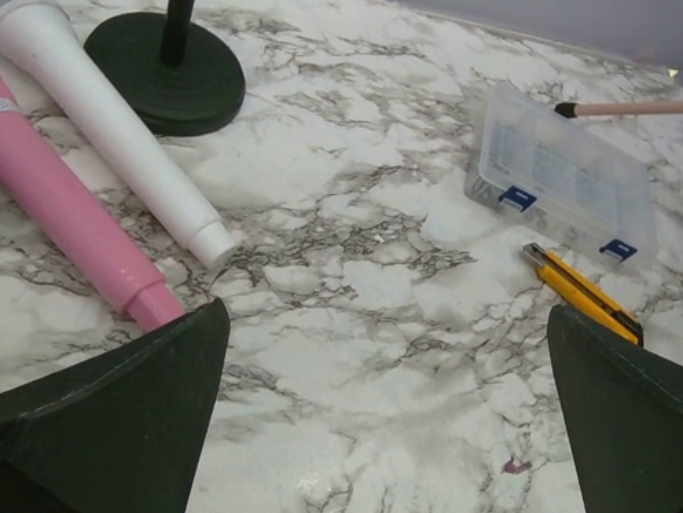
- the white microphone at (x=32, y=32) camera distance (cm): 33.8
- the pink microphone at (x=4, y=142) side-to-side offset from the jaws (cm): left by 22.3
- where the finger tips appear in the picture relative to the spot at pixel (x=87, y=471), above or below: above
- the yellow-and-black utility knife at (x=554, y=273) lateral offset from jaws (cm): right by 13.6
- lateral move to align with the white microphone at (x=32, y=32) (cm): left by 23.4
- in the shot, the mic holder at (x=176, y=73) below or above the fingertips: above
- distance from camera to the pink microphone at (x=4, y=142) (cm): 30.1
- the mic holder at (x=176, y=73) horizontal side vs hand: left
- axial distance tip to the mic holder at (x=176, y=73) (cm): 27.5
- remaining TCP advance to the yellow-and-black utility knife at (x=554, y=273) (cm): 21.4
